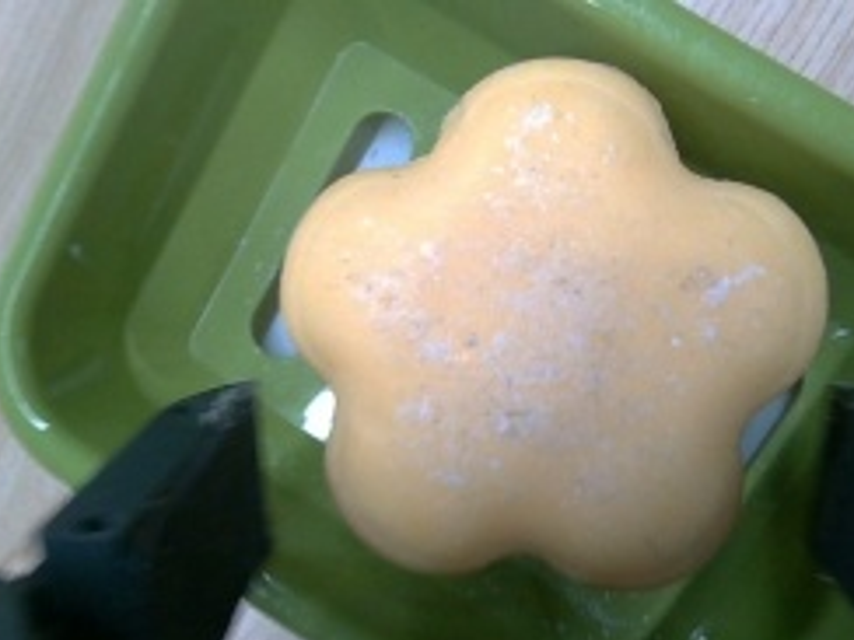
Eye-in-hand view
Tell me how wide the orange flower-shaped soap is. (Unit: metres)
That'd be about 0.053 m.
Compare the orange flower-shaped soap with the green dish: which one is closer to the camera?
It's the orange flower-shaped soap.
